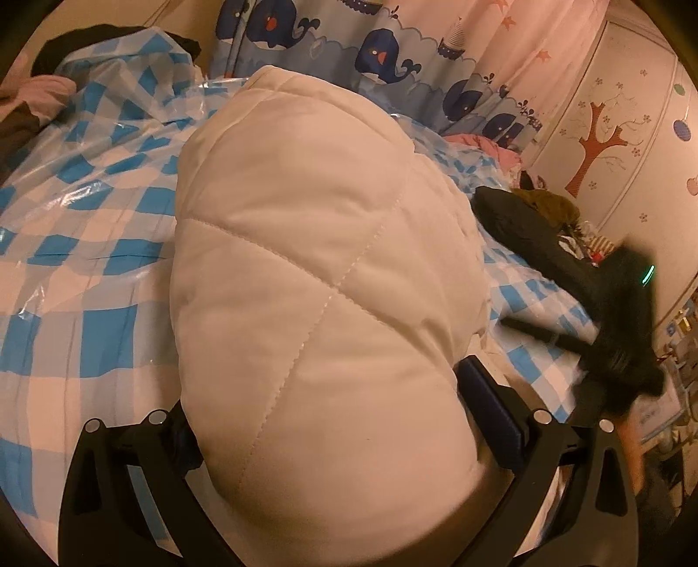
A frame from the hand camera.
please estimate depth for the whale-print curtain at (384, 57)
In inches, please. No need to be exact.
28 inches.
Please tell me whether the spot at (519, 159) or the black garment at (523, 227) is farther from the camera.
The spot at (519, 159) is further.
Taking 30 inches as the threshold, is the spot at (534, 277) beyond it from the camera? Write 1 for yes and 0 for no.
0
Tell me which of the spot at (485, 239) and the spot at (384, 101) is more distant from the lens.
The spot at (384, 101) sits farther back.
